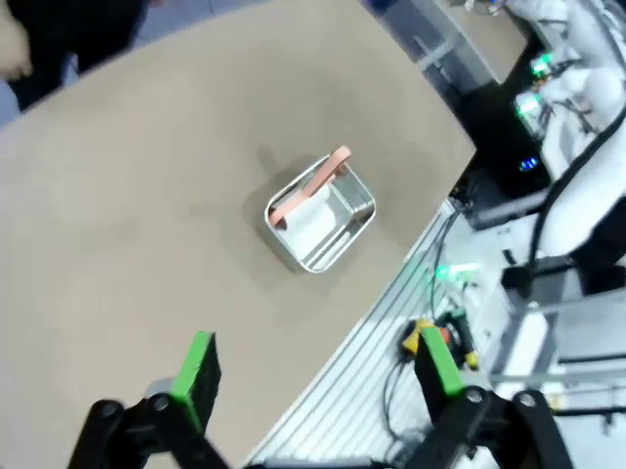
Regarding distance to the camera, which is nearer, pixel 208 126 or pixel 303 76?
pixel 208 126

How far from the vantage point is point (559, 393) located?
3.693 feet

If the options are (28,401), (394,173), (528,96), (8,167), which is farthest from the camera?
(528,96)

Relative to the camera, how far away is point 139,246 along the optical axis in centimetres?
43.3

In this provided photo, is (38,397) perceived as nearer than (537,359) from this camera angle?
Yes

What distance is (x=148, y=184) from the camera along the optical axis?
45.7cm

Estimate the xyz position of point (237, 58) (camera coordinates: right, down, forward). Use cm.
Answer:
(-13.6, -33.1, 57.7)

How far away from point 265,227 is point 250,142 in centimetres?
15.2

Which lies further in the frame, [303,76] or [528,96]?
[528,96]

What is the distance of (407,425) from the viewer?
29.72 inches

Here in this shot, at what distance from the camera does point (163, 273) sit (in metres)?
0.442

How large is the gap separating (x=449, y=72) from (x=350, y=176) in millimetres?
2853

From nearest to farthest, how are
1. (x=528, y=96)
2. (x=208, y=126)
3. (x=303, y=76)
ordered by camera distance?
(x=208, y=126), (x=303, y=76), (x=528, y=96)

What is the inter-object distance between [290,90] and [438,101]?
18.30 inches

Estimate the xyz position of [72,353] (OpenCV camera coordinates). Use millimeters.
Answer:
(-297, 141, 356)

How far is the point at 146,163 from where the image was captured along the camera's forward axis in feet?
1.510

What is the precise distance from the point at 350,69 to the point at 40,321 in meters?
0.737

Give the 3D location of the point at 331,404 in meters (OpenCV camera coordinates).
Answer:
(0.039, 0.334, 0.672)

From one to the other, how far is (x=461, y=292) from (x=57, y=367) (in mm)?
910

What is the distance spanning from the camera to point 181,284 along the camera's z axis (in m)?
0.451

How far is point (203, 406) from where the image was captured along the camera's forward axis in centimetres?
11.1

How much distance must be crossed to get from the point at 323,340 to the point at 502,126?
162.1 centimetres

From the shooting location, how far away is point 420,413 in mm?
782
